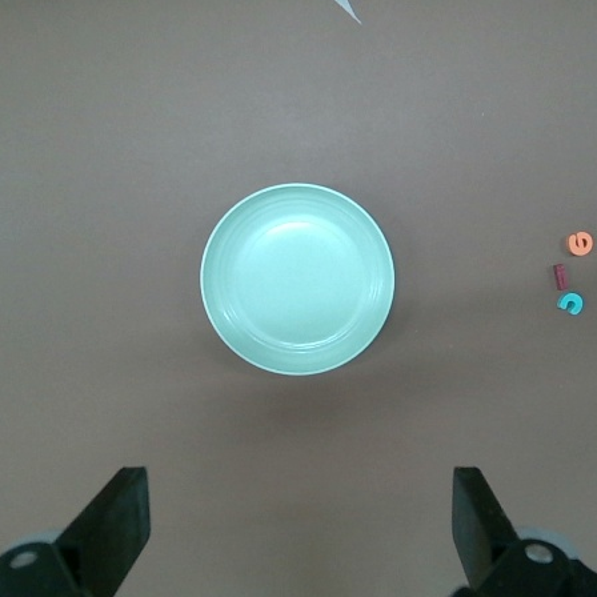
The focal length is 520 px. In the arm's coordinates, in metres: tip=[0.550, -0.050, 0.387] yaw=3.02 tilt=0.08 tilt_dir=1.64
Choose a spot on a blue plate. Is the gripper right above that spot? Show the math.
Blue plate: at (296, 269)
Going straight down, the gripper lands at: (319, 282)
Error right in the picture ~ -0.024 m
Error up in the picture ~ 0.014 m
Picture right, in the arm's axes = (cos(yaw), sin(yaw)) = (cos(3.02), sin(3.02)) = (-0.993, 0.121)
Picture up, in the arm's axes = (-sin(yaw), cos(yaw)) = (-0.121, -0.993)
Move = error right * picture right + error up * picture up = -0.024 * (-0.993, 0.121) + 0.014 * (-0.121, -0.993) = (0.022, -0.017) m
Goal = tip + move = (0.550, -0.050) + (0.022, -0.017) = (0.572, -0.067) m
Length of the move = sqrt(0.022**2 + (-0.017)**2) = 0.028 m
Lined up (within 0.02 m)? 0.028 >= 0.02, so no
